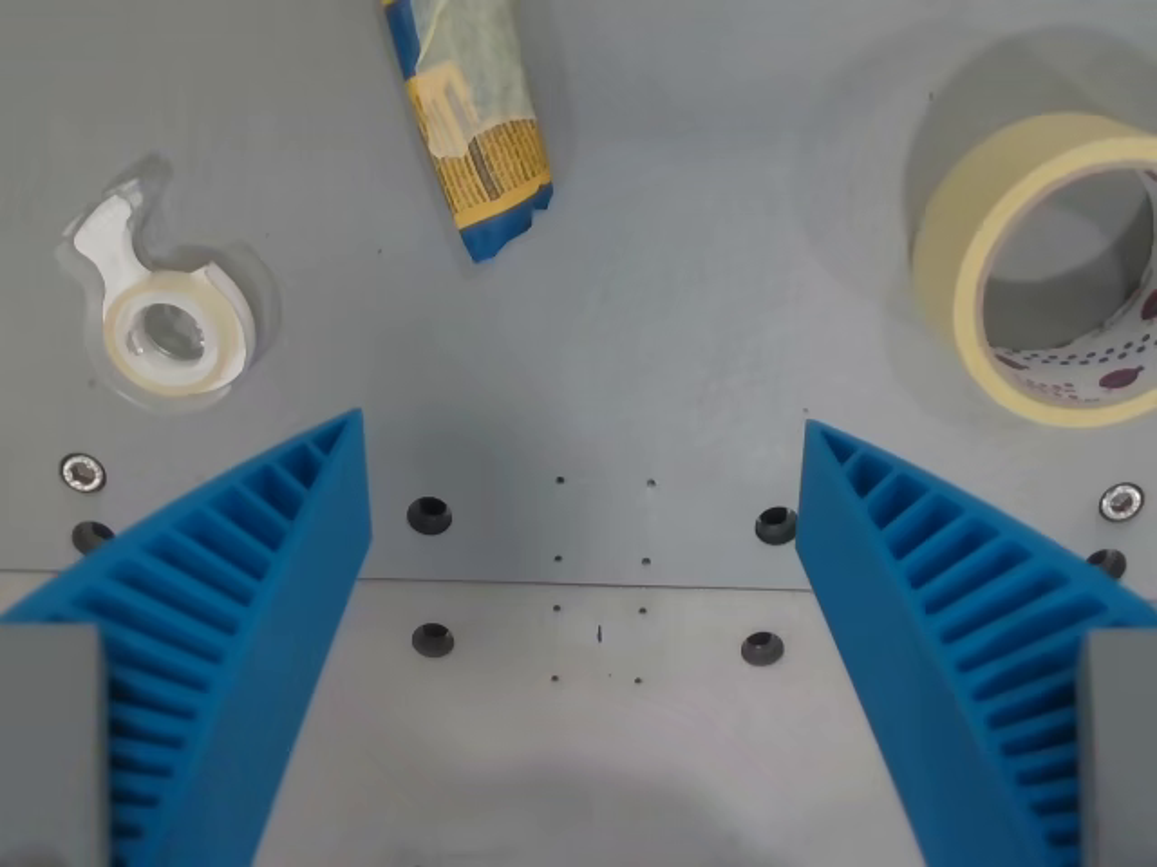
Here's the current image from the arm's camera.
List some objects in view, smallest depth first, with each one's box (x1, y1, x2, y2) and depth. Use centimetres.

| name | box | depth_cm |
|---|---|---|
| blue yellow snack wrapper | [383, 0, 553, 262] | 34.0 |
| yellow masking tape roll | [913, 114, 1157, 426] | 37.9 |
| white tape dispenser | [71, 184, 257, 399] | 40.6 |

